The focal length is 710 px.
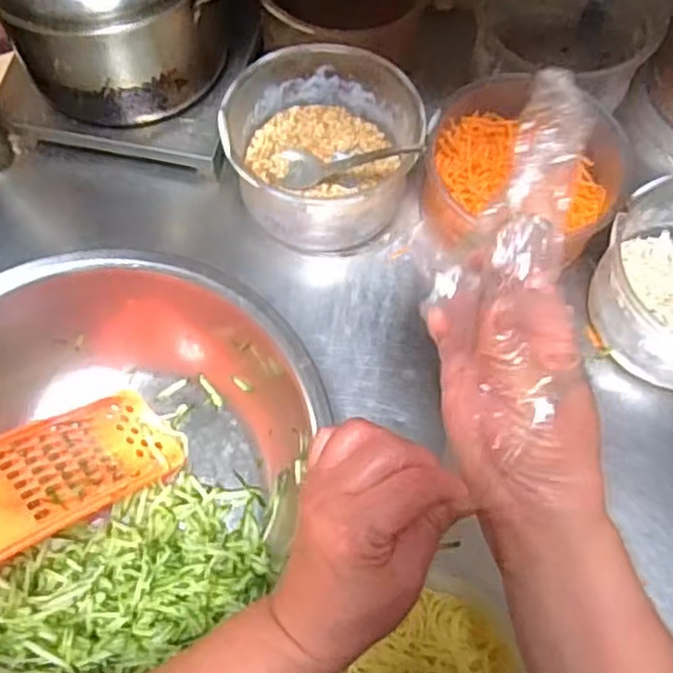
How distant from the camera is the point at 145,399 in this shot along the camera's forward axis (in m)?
0.616

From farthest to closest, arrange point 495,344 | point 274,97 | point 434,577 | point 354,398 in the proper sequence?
point 274,97
point 354,398
point 434,577
point 495,344

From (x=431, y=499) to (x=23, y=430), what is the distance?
14.08 inches

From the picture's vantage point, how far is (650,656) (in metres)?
0.316

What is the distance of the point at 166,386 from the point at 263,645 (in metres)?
0.341

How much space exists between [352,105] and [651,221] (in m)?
0.302

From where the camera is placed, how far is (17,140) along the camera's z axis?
0.748m

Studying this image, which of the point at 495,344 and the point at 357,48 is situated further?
the point at 357,48

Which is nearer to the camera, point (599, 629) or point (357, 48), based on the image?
point (599, 629)

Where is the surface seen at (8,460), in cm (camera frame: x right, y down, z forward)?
(-24.1, 9.2, 51.3)

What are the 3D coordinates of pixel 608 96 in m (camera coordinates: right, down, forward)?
(0.262, -0.229, 0.712)

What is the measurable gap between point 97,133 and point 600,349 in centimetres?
53.0

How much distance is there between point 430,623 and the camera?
0.500m

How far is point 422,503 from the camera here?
0.322 metres

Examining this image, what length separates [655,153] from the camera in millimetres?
756

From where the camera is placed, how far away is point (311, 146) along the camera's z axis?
721 millimetres

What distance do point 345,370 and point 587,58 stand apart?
481mm

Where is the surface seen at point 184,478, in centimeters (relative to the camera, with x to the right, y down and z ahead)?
(-12.6, 12.0, 58.2)

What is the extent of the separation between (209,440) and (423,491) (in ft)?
1.058

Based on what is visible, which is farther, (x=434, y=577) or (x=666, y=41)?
(x=666, y=41)

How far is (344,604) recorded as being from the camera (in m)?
0.312

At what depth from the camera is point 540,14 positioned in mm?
766

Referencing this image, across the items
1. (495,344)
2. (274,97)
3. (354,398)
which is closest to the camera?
(495,344)
